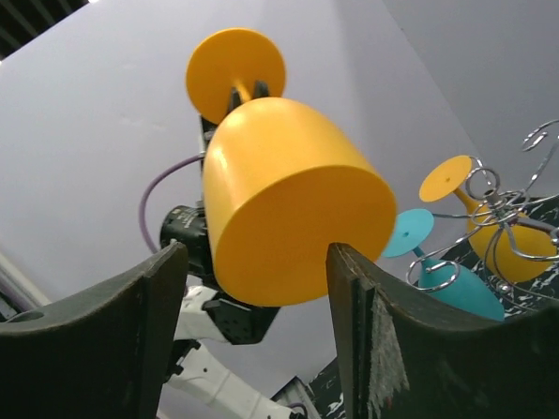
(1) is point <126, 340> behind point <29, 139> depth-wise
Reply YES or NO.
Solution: NO
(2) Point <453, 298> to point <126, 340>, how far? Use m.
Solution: 0.413
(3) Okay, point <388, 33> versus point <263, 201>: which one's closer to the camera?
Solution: point <263, 201>
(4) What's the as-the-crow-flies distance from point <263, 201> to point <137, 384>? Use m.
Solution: 0.067
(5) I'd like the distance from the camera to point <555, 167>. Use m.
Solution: 0.814
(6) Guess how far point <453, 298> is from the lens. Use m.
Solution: 0.421
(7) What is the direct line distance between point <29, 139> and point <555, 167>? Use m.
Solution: 1.118
